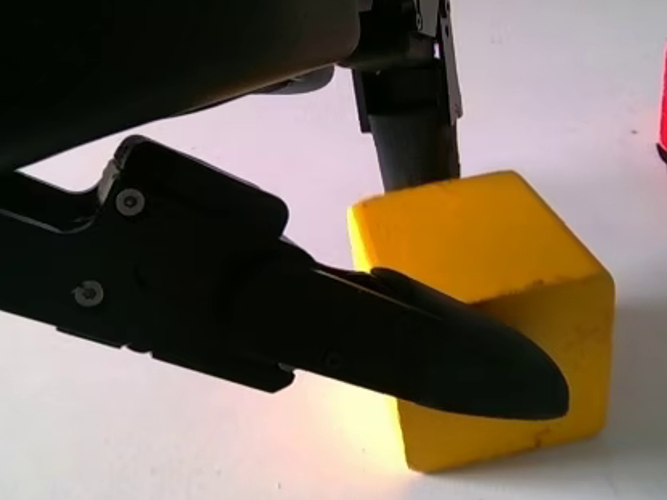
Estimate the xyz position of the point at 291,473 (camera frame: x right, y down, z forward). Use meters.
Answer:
(-0.010, 0.054, 0.159)

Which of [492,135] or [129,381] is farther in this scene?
[492,135]

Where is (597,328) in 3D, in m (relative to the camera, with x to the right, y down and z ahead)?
(0.053, 0.016, 0.131)

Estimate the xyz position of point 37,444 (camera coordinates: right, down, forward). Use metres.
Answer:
(-0.084, 0.055, 0.179)

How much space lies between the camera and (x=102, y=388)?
0.19 meters

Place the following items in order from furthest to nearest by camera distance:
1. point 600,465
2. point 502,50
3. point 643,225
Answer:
point 502,50 > point 643,225 > point 600,465

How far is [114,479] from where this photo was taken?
0.17 metres

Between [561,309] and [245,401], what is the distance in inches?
3.64

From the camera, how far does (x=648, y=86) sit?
0.29 metres

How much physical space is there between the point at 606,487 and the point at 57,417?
147mm

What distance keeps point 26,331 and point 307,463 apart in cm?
12.2

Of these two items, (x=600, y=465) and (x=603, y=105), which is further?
(x=603, y=105)

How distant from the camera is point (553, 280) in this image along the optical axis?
124 mm

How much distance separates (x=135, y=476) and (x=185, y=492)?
0.052 ft

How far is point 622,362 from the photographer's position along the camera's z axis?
0.17m

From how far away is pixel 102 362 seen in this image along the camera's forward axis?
0.20m

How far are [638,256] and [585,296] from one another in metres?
0.09

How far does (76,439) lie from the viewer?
178mm

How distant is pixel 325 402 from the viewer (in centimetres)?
17.4

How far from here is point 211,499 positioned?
0.512 feet

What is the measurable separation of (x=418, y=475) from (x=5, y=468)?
11.2 cm

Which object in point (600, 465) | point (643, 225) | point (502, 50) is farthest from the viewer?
point (502, 50)

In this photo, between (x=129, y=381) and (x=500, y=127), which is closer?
(x=129, y=381)
